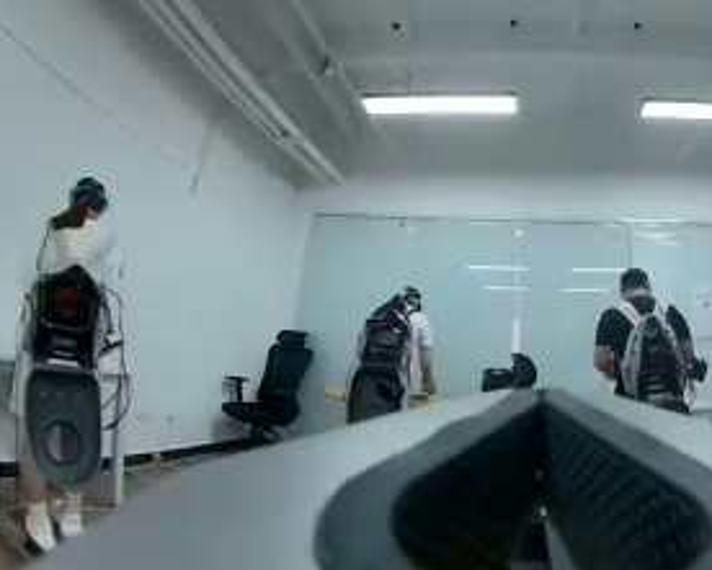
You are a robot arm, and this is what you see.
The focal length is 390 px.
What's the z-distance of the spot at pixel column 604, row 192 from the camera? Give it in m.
2.970 m, roughly.
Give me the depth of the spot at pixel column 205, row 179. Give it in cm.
Close to 317.5 cm.
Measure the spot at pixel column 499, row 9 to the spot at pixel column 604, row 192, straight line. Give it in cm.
192.1 cm or so.
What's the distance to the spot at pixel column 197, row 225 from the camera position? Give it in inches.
Approximately 124.2 in.
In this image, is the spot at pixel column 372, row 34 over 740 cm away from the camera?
No.
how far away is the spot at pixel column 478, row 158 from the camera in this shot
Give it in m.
The depth is 3.546 m.
